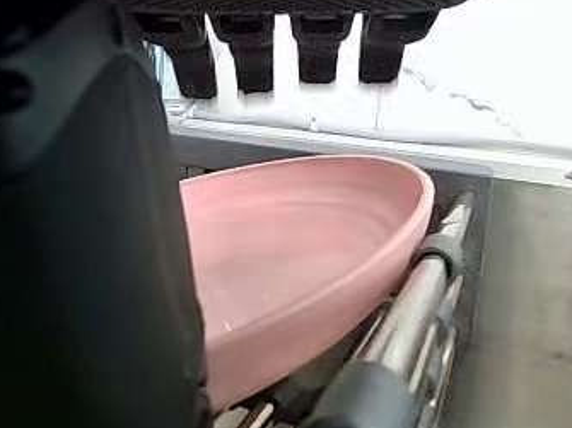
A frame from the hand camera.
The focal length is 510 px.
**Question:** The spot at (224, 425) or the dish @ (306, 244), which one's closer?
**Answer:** The spot at (224, 425).

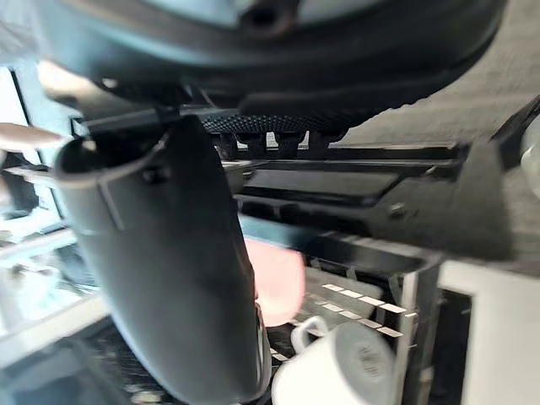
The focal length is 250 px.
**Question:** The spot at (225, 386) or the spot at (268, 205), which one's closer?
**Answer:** The spot at (225, 386).

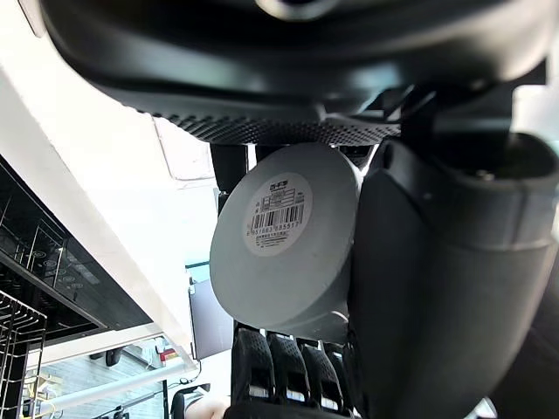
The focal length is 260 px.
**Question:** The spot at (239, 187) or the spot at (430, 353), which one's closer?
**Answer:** The spot at (430, 353).

